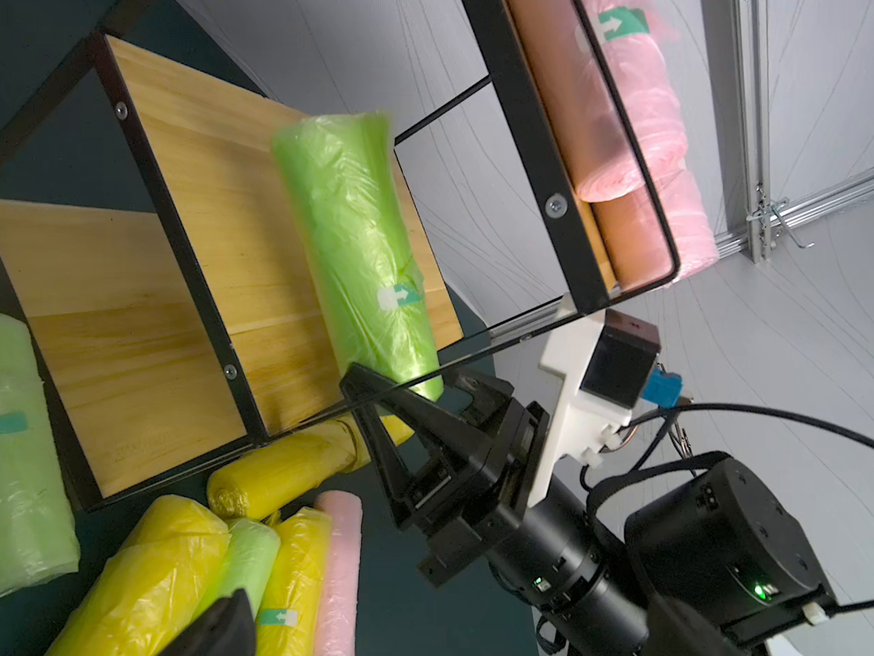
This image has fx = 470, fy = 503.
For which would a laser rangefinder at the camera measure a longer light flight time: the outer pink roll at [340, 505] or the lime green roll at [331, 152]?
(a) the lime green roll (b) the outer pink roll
(b) the outer pink roll
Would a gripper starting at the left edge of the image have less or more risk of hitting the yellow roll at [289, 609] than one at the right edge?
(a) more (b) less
(a) more
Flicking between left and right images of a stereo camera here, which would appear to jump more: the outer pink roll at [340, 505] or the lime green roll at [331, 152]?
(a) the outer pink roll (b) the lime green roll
(b) the lime green roll
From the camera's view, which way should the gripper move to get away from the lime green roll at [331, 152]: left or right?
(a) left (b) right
(b) right
